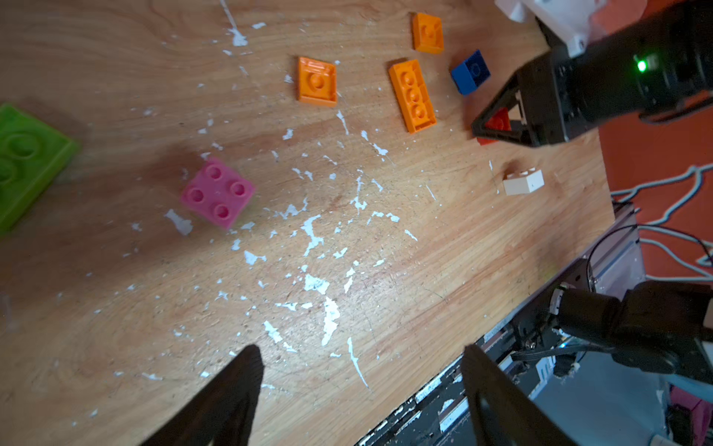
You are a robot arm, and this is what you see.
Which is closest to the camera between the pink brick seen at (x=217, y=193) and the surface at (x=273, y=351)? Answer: The pink brick seen at (x=217, y=193).
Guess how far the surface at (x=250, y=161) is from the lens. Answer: Approximately 0.200 m.
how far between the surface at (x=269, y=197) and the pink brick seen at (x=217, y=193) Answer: Approximately 0.052 m.
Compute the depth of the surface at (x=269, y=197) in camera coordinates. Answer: Approximately 0.206 m.
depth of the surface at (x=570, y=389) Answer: Approximately 0.388 m.
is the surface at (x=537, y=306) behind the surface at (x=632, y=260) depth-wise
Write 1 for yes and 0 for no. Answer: 0
